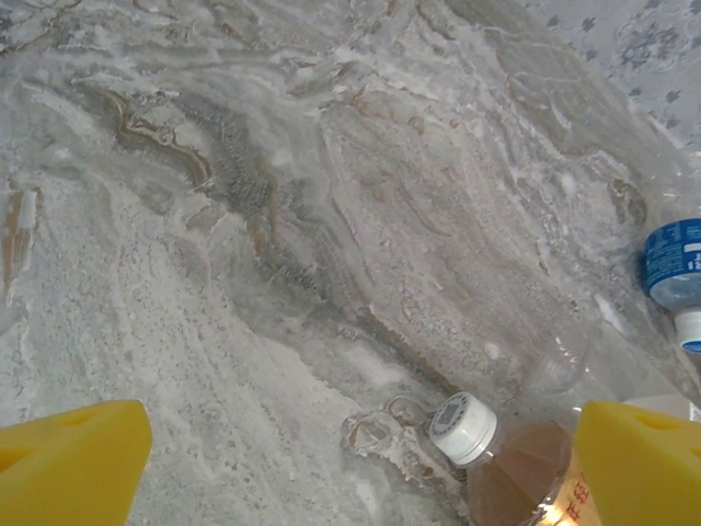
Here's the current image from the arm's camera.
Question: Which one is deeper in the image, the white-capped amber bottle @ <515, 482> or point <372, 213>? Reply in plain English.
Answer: Comparing how far point <372, 213> and the white-capped amber bottle @ <515, 482> are from the camera, the farther is point <372, 213>.

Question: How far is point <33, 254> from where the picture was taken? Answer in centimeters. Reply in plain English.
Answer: Relative to the camera, point <33, 254> sits at a depth of 19.7 cm.

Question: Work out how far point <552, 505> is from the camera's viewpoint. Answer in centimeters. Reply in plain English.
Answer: Point <552, 505> has a depth from the camera of 18.0 cm.

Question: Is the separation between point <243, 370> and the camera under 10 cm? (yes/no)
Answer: no

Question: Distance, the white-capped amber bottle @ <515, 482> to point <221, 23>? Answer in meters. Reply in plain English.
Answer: The straight-line distance between the white-capped amber bottle @ <515, 482> and point <221, 23> is 0.317 m.

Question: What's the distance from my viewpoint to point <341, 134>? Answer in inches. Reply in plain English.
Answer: The range from the camera to point <341, 134> is 11.2 in.

